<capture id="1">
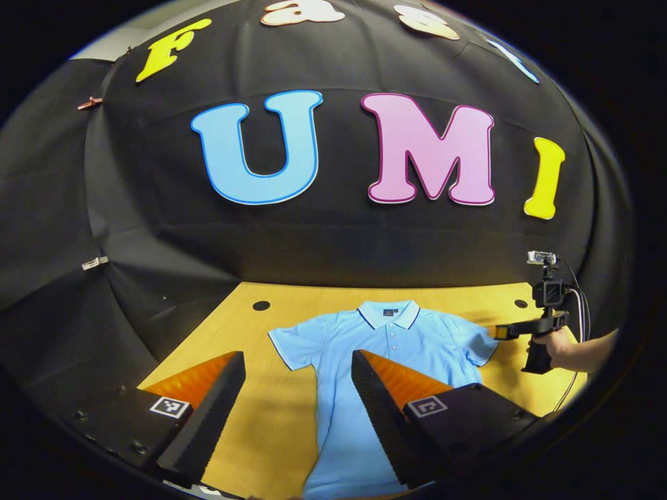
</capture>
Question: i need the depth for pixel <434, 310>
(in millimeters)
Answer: Pixel <434, 310> sits about 572 millimeters away.

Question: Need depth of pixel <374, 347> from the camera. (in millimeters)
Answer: Looks like 446 millimeters.

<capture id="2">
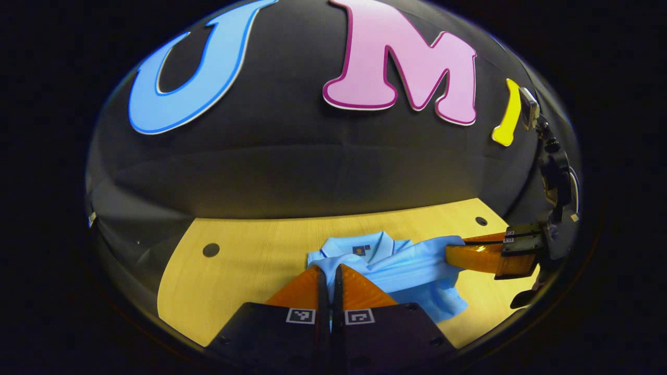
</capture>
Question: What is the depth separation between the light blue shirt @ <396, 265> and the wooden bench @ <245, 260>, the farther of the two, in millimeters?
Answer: Close to 167 millimeters.

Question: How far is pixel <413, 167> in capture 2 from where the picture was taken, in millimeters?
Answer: It's 333 millimeters away.

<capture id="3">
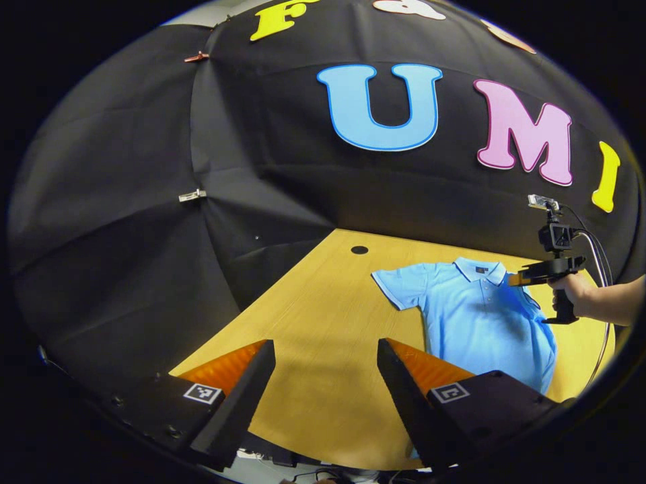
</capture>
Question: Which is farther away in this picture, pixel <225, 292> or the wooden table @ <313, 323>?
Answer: Pixel <225, 292> is further away.

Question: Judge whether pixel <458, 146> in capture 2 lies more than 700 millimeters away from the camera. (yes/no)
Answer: no

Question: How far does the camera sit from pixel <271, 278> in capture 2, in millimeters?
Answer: That's 285 millimeters.

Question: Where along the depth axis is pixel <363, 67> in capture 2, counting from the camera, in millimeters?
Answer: Looks like 169 millimeters.

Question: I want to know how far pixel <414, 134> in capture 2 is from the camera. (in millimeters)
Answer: Close to 268 millimeters.

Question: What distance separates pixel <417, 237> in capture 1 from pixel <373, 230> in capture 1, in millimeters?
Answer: The distance is about 124 millimeters.

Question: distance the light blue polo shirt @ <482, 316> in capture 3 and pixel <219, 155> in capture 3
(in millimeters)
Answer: About 901 millimeters.

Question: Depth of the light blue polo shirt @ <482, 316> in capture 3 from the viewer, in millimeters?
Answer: That's 340 millimeters.

